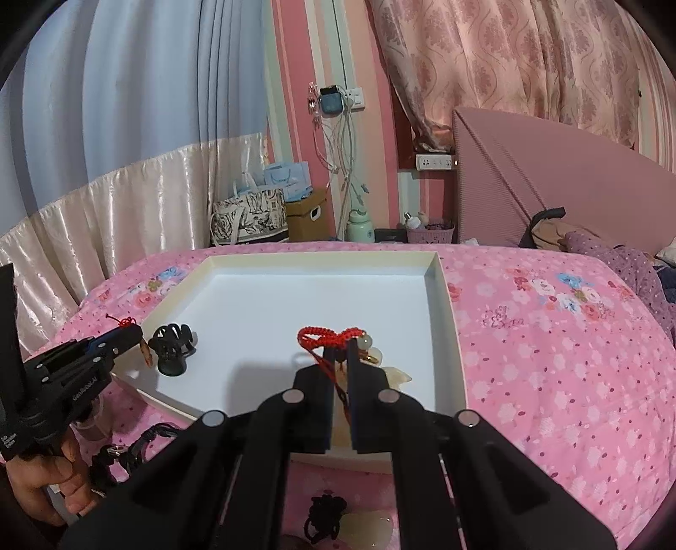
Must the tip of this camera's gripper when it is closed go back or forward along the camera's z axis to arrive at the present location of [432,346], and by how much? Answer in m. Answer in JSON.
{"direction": "forward", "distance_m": 0.087}

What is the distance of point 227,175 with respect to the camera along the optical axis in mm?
798

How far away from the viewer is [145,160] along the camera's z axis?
46.7cm

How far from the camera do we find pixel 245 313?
0.290m

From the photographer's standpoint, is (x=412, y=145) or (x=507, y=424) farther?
(x=412, y=145)

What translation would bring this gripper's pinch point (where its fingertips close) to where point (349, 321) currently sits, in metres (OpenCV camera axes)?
(0.010, 0.007, 0.131)

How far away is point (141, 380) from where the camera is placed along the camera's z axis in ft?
0.666

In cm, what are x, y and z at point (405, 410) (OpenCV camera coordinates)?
(2.0, 3.9, 6.9)

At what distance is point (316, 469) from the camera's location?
137 mm

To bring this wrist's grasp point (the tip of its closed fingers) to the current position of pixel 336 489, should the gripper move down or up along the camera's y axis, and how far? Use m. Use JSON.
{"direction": "down", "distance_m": 0.095}

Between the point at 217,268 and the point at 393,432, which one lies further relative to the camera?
the point at 217,268

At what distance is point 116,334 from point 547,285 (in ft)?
1.465

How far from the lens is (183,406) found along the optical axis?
181 millimetres

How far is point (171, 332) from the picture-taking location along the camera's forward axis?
22.0cm

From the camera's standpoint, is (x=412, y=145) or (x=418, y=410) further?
(x=412, y=145)

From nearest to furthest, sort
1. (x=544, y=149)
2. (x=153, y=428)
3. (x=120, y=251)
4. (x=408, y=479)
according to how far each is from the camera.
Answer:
(x=408, y=479)
(x=153, y=428)
(x=120, y=251)
(x=544, y=149)

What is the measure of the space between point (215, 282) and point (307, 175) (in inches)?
31.34

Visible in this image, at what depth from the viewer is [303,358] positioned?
22.6 centimetres

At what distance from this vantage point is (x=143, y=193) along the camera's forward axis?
49.0 centimetres

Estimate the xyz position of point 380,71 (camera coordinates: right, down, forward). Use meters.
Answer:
(0.160, -0.781, 0.750)

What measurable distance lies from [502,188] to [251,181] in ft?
2.927

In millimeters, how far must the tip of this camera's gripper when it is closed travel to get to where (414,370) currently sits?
100

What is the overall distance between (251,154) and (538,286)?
111.0 centimetres

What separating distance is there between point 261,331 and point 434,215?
0.950 meters

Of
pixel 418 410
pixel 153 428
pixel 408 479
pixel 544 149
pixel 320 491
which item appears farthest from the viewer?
pixel 544 149

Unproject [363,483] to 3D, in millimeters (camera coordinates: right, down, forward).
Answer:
(16, 128, 125)

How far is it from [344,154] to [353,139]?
0.075 meters
